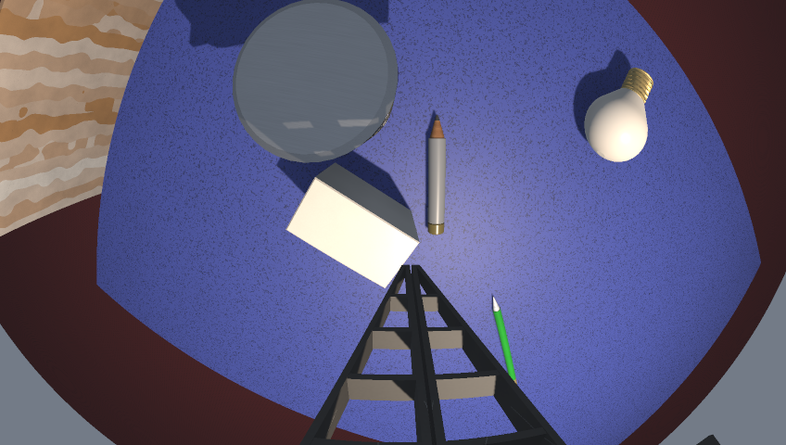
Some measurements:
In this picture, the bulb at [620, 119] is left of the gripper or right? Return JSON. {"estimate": "right"}
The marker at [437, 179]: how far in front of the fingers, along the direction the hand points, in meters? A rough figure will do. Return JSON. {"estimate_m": 0.12}
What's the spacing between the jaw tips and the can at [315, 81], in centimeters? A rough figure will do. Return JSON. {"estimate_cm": 8}
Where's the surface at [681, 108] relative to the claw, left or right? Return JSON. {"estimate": "right"}
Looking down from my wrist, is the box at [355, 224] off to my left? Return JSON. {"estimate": true}
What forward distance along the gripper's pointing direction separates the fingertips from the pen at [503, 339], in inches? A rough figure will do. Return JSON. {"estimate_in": 5}
